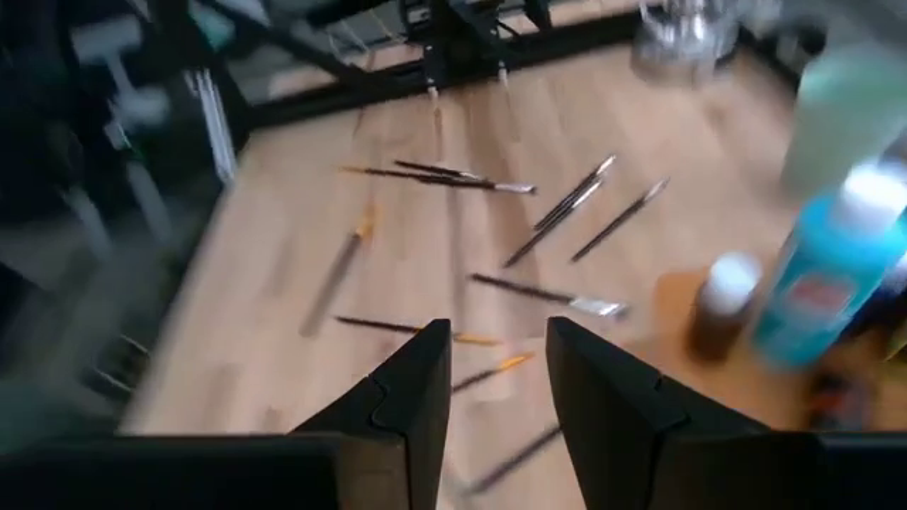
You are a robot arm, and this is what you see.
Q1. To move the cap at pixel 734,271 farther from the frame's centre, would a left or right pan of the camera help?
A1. left

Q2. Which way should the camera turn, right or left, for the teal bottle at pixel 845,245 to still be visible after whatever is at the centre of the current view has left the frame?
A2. right

